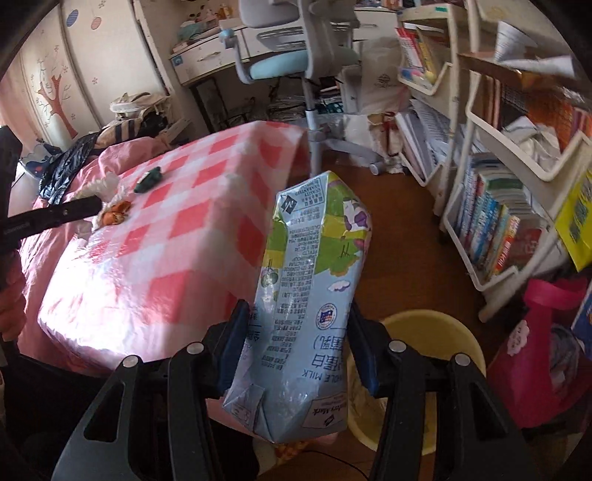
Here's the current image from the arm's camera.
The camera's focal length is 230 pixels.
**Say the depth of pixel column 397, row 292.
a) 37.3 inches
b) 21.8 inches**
b)

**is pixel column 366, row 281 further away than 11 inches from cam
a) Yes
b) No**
a)

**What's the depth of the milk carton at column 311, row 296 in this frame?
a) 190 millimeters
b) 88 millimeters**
b)

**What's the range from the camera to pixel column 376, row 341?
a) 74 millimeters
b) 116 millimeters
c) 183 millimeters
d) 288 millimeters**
a)

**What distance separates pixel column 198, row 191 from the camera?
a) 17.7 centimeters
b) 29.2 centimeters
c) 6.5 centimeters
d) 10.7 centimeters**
b)

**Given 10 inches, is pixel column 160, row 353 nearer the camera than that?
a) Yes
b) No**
a)

